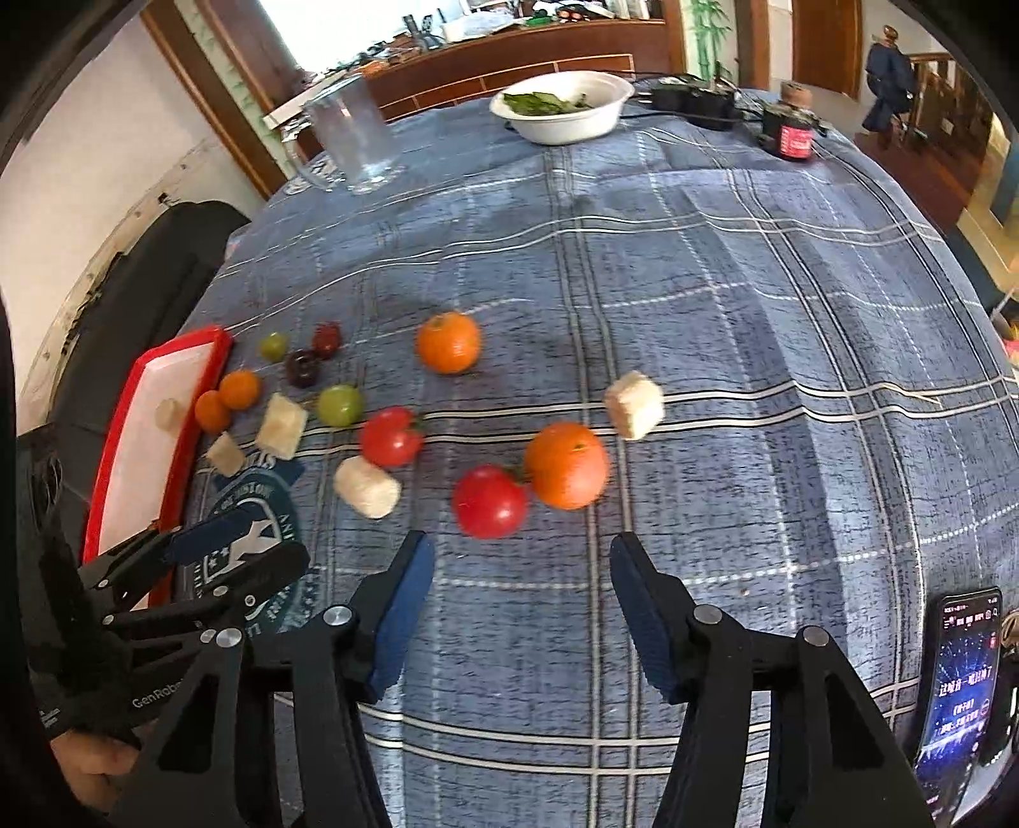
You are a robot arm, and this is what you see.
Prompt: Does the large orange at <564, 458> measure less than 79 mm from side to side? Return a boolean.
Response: True

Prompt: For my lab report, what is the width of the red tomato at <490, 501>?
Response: 31 mm.

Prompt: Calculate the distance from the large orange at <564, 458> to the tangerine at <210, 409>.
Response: 277 mm.

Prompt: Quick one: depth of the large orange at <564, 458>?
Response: 153 mm.

